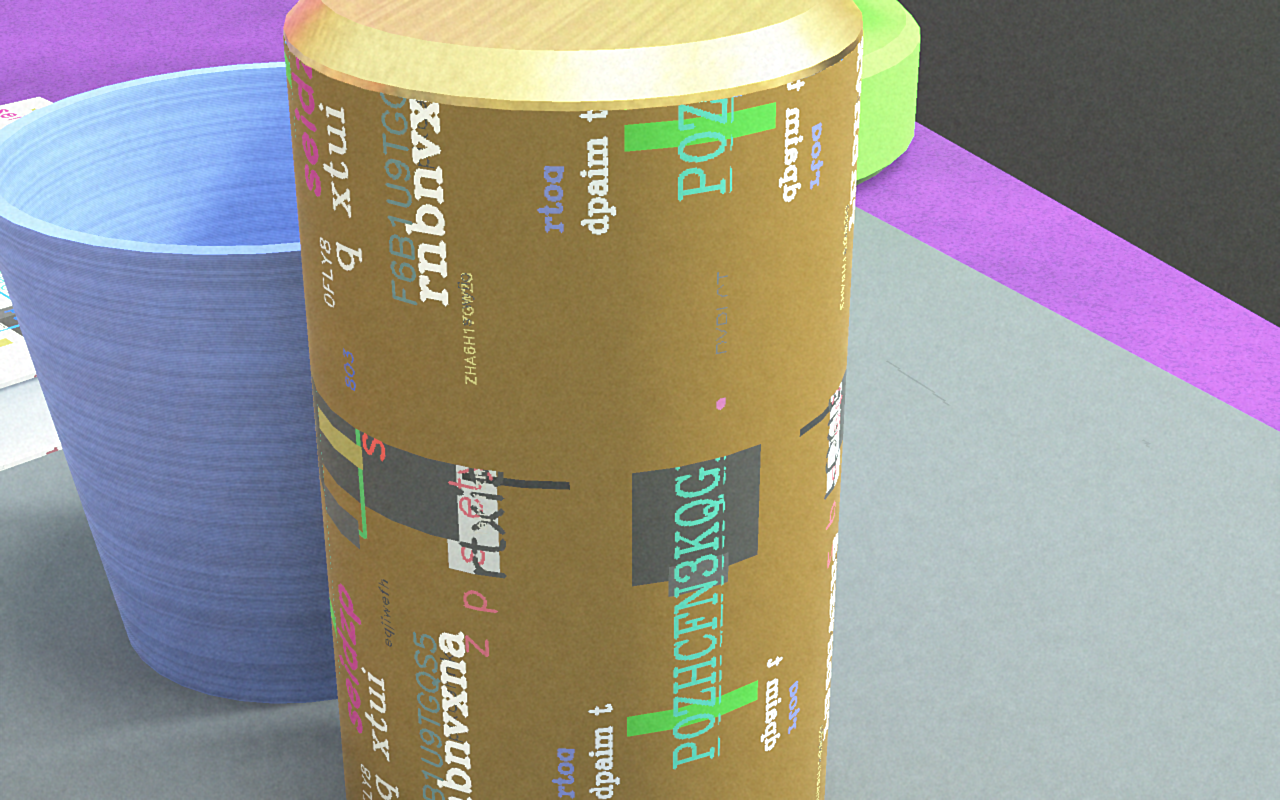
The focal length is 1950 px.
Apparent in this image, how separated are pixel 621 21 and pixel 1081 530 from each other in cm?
18.0

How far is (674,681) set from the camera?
22.8cm

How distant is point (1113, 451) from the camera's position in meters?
0.381

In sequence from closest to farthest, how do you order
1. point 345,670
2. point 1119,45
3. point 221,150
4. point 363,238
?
1. point 363,238
2. point 345,670
3. point 221,150
4. point 1119,45

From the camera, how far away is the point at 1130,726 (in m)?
0.300

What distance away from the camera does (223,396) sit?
271 millimetres

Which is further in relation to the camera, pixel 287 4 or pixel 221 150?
pixel 287 4

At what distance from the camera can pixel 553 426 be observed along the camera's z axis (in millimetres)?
211

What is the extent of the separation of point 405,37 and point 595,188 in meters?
0.025

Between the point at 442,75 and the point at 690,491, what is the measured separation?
54mm

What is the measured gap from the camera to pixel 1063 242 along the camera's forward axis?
48.1cm

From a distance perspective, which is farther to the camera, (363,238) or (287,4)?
(287,4)

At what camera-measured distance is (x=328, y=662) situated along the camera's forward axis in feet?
0.989

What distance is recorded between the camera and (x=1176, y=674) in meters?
0.312

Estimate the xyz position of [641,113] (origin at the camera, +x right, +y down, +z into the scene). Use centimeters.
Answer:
(0.0, -2.9, 19.6)

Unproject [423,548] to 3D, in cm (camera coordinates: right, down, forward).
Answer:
(-2.5, 1.7, 22.3)

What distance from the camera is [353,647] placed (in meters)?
0.242

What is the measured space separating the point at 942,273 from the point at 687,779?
0.813ft

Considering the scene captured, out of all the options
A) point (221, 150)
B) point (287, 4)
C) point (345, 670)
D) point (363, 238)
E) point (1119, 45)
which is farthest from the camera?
point (1119, 45)

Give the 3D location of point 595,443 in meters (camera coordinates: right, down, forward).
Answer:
(-0.005, 0.005, 0.212)

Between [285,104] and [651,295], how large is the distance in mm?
150

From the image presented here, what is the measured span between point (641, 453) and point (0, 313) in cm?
22.6
